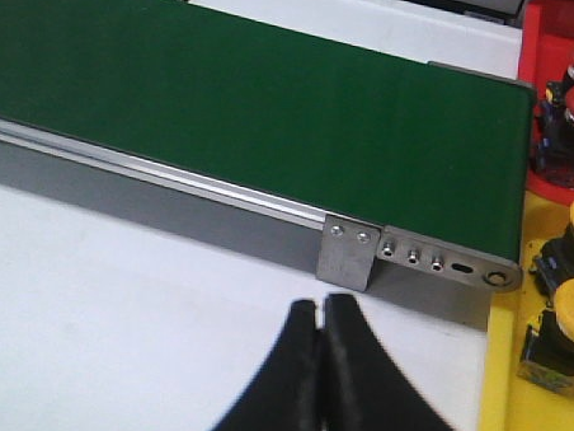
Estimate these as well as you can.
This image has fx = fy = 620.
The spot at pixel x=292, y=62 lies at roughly 42.6 cm from the camera.
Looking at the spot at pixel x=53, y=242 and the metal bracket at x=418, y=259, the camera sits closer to the metal bracket at x=418, y=259.
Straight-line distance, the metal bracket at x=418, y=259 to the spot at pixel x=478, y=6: 34.2 cm.
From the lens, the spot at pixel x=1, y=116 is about 38.7 cm away.
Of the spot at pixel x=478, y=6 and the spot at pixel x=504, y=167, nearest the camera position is the spot at pixel x=504, y=167.
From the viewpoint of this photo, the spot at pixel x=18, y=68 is 41.2 cm away.
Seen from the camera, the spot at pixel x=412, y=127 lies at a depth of 39.5 cm.
